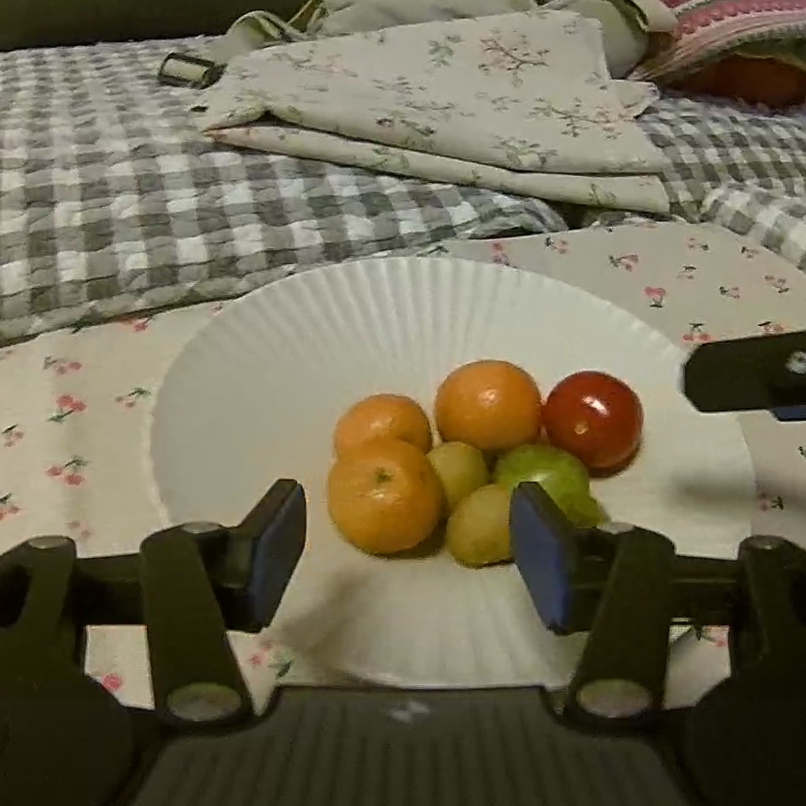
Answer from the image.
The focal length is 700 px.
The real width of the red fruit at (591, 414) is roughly 39mm.
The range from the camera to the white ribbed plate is 260mm.
